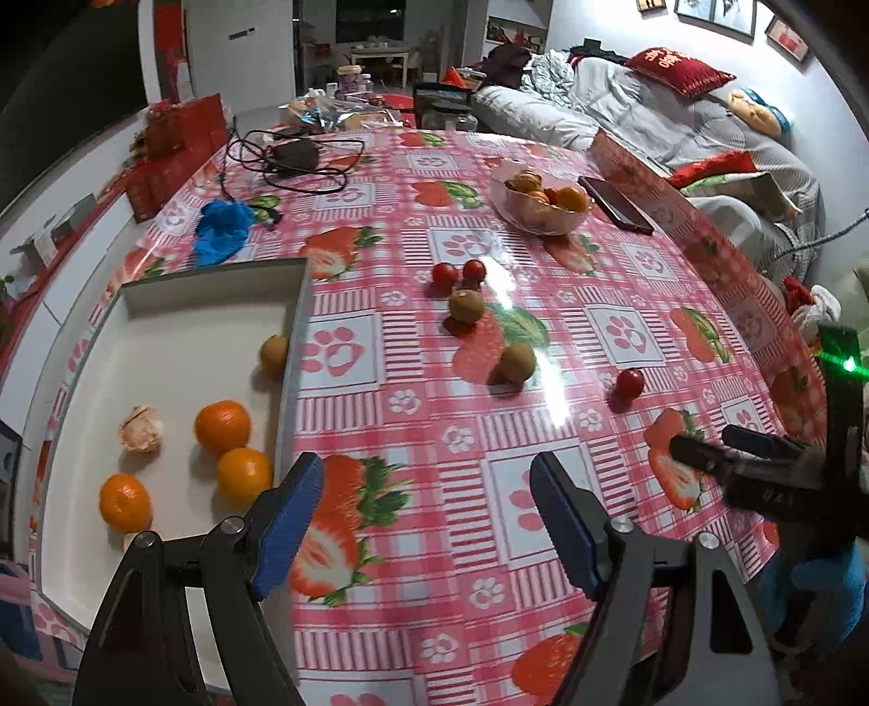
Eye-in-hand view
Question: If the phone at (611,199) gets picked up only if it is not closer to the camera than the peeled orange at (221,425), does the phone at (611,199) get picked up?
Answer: yes

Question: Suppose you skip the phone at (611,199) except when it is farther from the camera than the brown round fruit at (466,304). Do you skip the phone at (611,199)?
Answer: no

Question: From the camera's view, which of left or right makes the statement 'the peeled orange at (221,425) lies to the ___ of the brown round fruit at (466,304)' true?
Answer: left

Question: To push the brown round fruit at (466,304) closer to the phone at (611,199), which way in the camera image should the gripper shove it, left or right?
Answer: right

